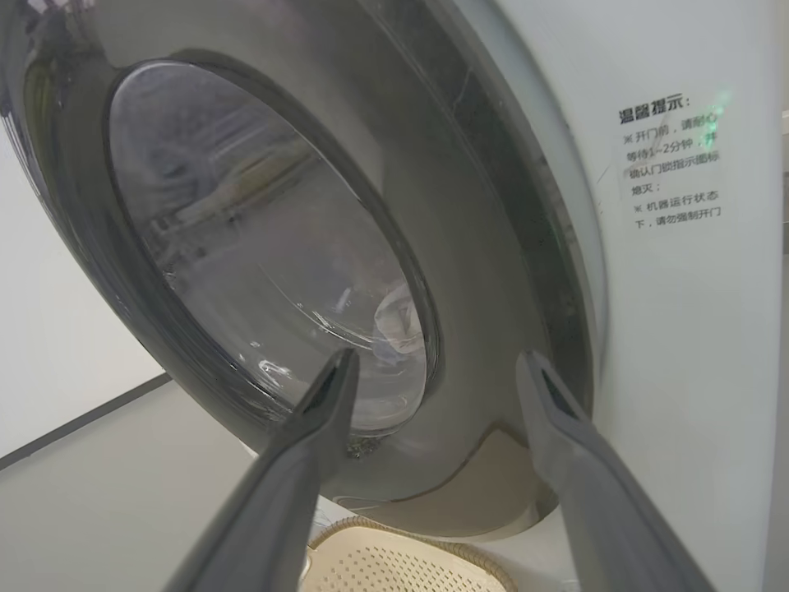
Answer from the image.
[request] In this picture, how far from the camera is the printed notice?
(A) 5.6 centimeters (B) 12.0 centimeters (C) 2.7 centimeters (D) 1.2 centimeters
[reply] B
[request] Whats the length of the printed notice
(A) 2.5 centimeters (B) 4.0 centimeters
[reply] B
